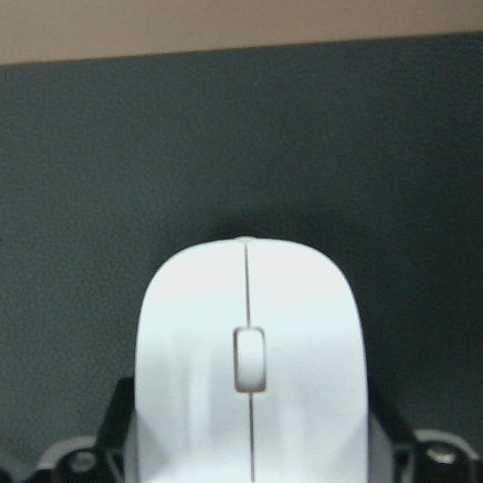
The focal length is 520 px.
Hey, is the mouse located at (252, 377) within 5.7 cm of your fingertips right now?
Yes.
